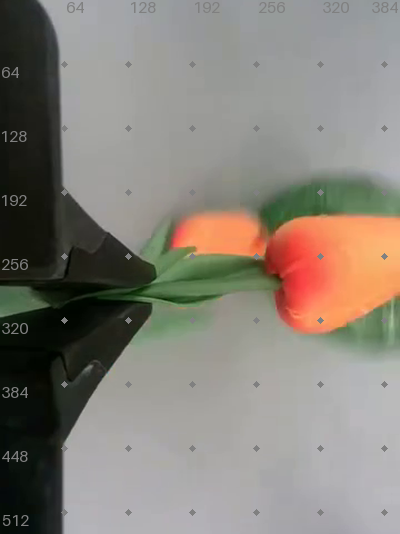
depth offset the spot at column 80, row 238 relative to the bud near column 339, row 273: -46mm
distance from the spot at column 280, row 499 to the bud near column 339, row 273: 242mm
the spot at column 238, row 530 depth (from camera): 267mm
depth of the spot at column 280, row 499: 275mm
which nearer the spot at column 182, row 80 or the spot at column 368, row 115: the spot at column 182, row 80
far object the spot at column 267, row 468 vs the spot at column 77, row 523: the spot at column 267, row 468
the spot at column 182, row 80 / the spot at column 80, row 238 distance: 126mm
